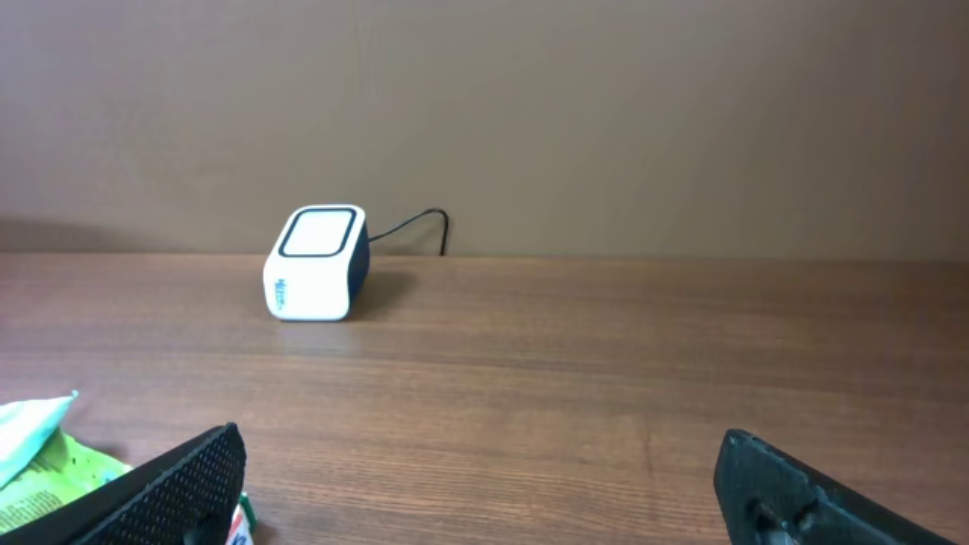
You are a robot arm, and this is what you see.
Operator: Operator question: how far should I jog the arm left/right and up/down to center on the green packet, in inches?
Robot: 10.3 inches left, then 6.7 inches down
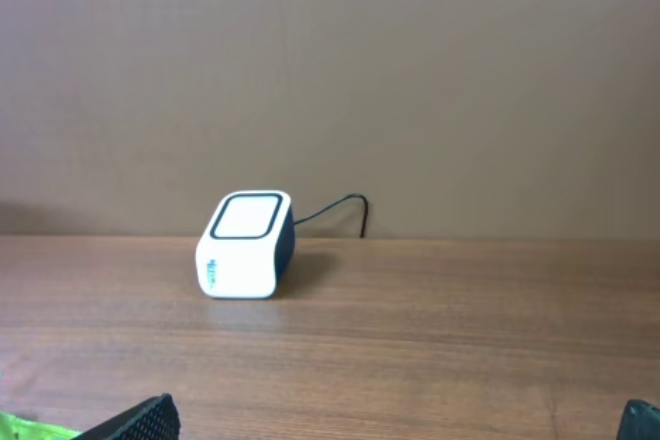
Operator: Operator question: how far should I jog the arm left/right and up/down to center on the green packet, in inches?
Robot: 10.5 inches left, then 6.7 inches down
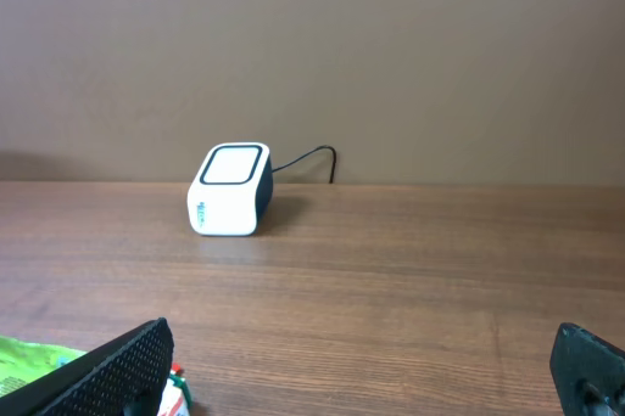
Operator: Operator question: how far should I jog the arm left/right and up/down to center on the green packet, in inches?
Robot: 10.7 inches left, then 6.9 inches down
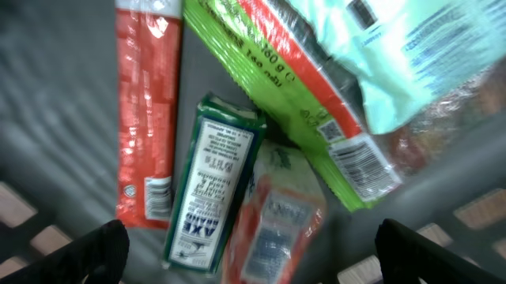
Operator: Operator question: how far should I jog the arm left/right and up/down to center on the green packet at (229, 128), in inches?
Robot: 0.4 inches left, then 1.1 inches up
